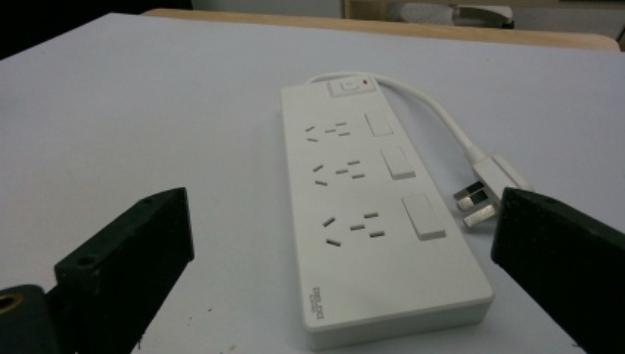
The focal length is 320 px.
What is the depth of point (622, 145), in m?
0.224
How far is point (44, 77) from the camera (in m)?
0.435
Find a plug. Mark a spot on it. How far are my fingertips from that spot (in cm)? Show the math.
Where the fingertips would meet: pixel (337, 195), depth ≈ 11.2 cm
Plug: pixel (497, 176), depth ≈ 17.6 cm
Forward = object depth - fingertip depth = 17.6 - 11.2 = 6.4 cm
Right of the fingertips ≈ 9.3 cm
Down from the fingertips ≈ -0.7 cm
Distance = sqrt(forward^2 + right^2 + down^2) = sqrt(6.4^2 + 9.3^2 + (-0.7)^2) = 11.3 cm
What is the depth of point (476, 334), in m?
0.151
